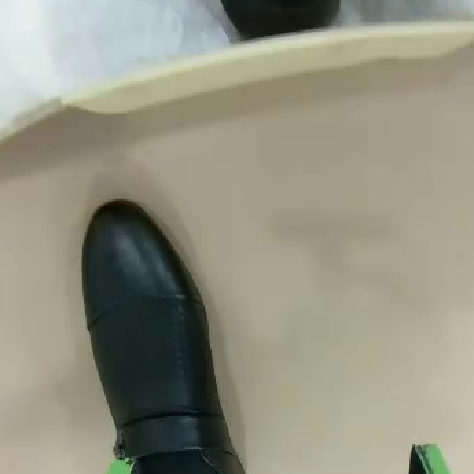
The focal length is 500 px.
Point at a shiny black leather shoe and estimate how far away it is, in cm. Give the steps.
Position in the image: (143, 302)
Edges: (109, 403), (215, 377)
Size in pixels = sqrt((215 - 109)**2 + (403 - 377)**2) = 109 px
Physical size ~ 7.4 cm
Depth = focal length * physical size / size in pixels = 500 * 7.4 / 109 = 33.9 cm
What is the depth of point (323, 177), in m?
0.328
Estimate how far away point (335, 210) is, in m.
0.335
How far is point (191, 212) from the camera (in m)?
0.339
